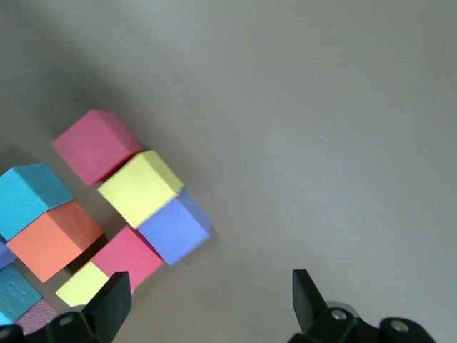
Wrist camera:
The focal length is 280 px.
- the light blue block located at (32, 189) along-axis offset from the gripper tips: 0.140 m
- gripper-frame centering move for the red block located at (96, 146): left by 0.131 m / up by 0.072 m
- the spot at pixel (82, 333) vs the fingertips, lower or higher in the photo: lower
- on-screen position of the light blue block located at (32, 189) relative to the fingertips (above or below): above
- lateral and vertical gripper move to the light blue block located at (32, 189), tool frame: left by 0.204 m / up by 0.025 m
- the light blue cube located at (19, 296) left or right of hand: left
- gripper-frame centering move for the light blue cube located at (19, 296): left by 0.254 m / down by 0.117 m
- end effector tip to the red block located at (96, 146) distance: 0.205 m
